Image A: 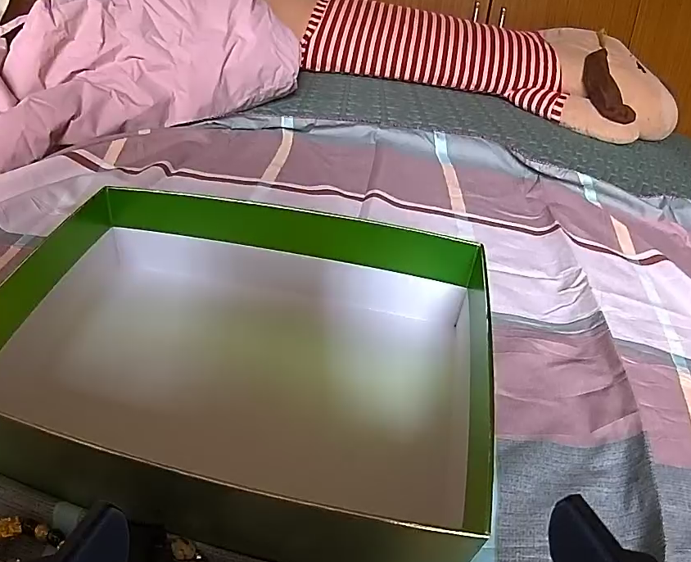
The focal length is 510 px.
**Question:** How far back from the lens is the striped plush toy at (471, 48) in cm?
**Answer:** 93.7 cm.

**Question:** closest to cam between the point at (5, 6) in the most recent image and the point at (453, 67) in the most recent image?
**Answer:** The point at (5, 6) in the most recent image.

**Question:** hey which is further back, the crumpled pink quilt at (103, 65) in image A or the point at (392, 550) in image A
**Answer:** The crumpled pink quilt at (103, 65) in image A.

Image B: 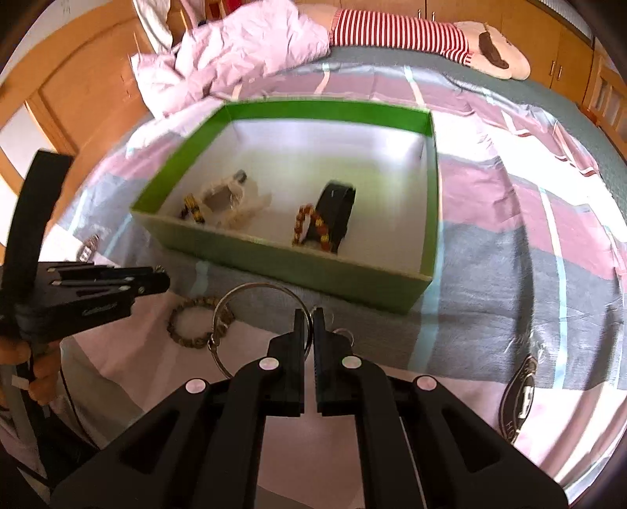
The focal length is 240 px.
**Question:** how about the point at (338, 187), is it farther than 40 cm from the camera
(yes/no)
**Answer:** No.

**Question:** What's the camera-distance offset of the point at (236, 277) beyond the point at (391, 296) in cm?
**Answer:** 6.0 cm.

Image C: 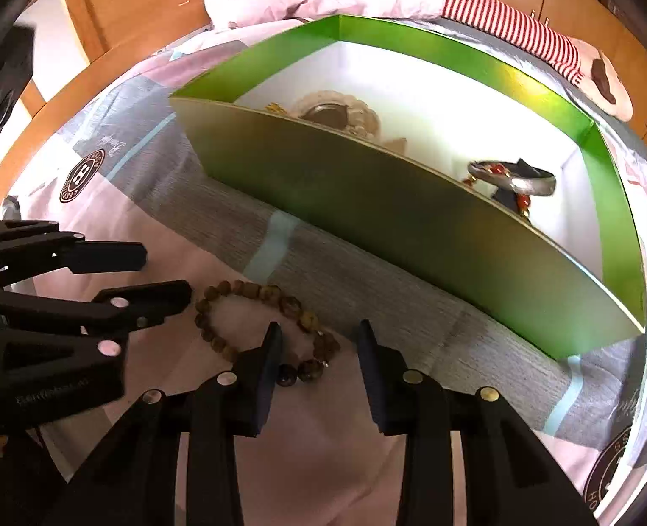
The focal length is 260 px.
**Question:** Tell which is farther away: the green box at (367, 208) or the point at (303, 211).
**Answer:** The point at (303, 211).

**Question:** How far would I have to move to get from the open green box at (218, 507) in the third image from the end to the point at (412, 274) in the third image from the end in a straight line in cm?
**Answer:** 21.1 cm.

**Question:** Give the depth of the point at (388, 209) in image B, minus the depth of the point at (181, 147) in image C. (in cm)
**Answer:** 4.7 cm.

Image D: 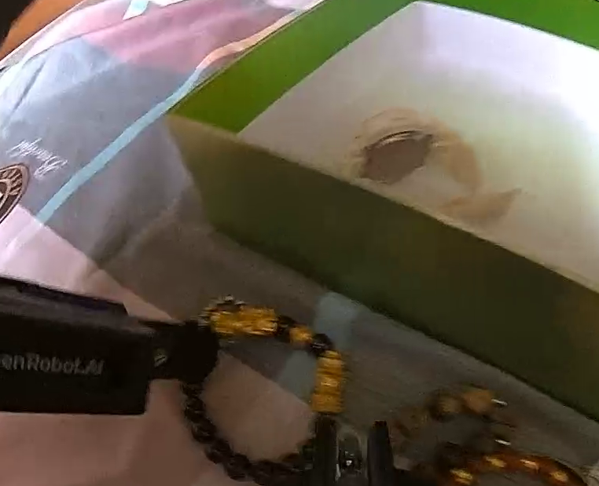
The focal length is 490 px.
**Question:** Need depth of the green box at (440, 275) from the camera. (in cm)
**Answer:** 14.3 cm.

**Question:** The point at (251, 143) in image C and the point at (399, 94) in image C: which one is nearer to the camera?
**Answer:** The point at (251, 143) in image C.

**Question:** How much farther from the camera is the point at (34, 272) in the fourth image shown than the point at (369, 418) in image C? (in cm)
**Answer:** 14.5 cm.

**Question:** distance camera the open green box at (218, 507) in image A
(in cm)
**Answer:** 17.9 cm.

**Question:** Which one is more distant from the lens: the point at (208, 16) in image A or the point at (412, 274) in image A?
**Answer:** The point at (208, 16) in image A.

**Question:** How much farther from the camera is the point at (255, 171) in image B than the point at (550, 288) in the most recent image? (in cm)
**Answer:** 18.2 cm.

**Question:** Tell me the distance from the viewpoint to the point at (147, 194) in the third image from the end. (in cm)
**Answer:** 21.5 cm.

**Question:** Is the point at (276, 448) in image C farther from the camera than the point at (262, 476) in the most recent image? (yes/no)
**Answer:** No.

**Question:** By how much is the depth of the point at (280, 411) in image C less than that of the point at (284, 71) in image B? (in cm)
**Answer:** 38.1 cm.

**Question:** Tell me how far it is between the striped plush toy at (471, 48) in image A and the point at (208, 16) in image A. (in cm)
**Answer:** 54.1 cm.

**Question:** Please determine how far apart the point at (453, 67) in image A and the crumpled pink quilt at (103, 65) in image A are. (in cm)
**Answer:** 66.4 cm.

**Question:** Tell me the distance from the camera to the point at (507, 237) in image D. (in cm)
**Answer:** 20.4 cm.

